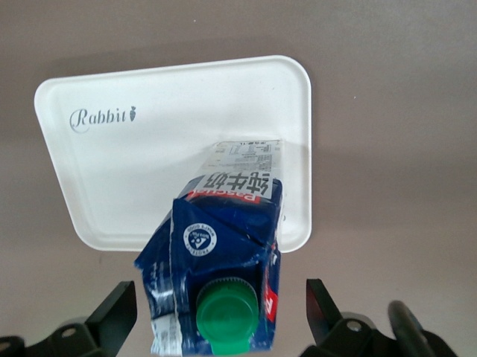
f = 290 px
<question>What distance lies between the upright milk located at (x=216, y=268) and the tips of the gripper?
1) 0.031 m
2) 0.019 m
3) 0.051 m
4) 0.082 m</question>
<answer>1) 0.031 m</answer>
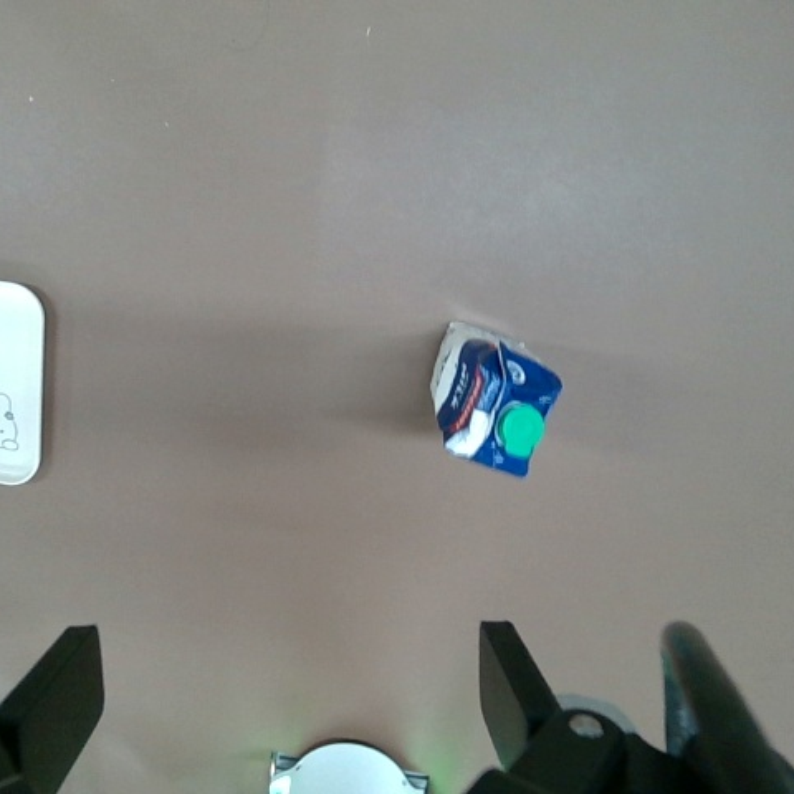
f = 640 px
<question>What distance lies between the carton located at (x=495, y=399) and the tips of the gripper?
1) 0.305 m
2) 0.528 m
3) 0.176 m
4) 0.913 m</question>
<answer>1) 0.305 m</answer>
